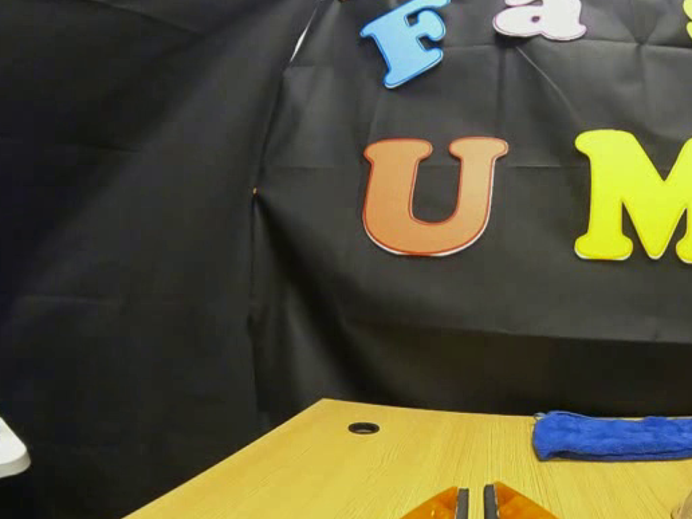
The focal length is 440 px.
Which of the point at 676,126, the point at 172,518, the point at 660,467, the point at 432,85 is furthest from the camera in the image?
the point at 432,85

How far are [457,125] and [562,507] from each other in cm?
84.6

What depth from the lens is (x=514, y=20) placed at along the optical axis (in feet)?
2.842

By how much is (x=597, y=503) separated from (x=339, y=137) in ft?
3.198

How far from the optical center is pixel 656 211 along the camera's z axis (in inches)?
25.17

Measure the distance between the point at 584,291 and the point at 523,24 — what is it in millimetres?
762

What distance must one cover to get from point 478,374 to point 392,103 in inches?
28.70

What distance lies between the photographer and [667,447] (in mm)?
424

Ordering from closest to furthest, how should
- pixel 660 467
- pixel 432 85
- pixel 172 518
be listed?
pixel 172 518 → pixel 660 467 → pixel 432 85

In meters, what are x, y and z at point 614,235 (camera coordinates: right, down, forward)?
(0.486, -0.064, 0.675)

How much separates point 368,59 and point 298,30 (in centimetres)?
31.1

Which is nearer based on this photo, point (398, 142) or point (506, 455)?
point (506, 455)

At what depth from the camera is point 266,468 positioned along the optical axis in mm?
499

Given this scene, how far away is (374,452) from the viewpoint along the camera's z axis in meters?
0.562

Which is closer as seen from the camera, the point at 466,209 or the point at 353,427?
the point at 353,427

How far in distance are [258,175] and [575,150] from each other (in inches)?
29.05

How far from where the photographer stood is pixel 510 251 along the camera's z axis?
76.6 centimetres

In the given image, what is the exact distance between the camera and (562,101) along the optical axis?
2.531 ft

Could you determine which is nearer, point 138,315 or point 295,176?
point 138,315

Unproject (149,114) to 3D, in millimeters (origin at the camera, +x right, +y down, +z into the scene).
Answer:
(-454, -360, 822)

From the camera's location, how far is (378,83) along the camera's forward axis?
100.7 cm

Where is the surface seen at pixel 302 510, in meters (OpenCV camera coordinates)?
(-0.069, 0.299, 0.393)

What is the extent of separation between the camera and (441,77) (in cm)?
93.1
